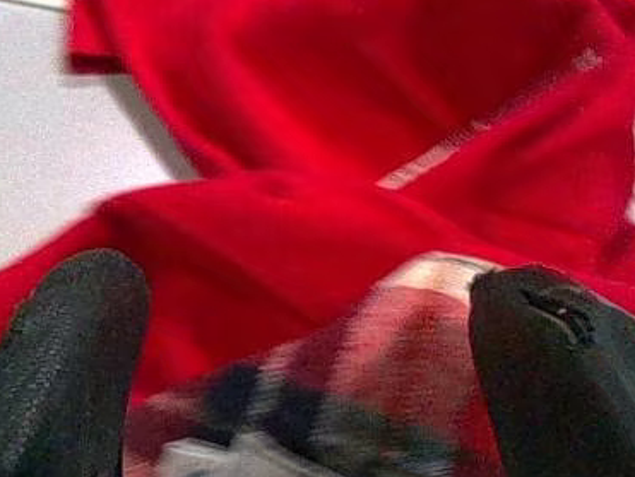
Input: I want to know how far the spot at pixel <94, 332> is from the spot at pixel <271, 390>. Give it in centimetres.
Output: about 5.3 cm
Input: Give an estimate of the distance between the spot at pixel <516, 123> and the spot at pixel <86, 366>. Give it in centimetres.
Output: about 15.8 cm
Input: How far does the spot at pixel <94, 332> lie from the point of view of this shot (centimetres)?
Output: about 7.4 cm
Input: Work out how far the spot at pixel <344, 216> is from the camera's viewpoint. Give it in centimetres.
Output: about 14.9 cm
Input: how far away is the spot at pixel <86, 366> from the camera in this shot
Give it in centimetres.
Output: about 7.0 cm
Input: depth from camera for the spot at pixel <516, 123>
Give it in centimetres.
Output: about 20.0 cm
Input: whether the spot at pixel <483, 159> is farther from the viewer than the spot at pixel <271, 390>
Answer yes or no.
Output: yes
